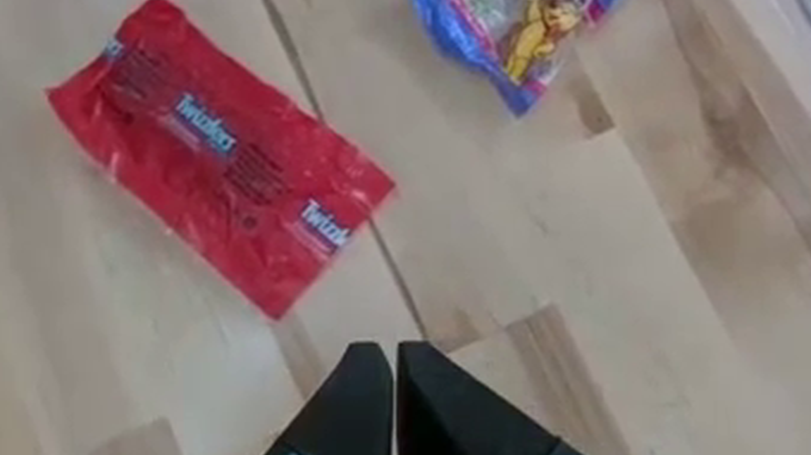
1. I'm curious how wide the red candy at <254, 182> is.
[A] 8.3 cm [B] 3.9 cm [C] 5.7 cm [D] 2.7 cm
[C] 5.7 cm
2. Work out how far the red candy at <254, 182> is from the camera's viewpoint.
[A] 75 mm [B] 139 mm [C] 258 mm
[C] 258 mm
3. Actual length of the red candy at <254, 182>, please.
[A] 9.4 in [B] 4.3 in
[B] 4.3 in
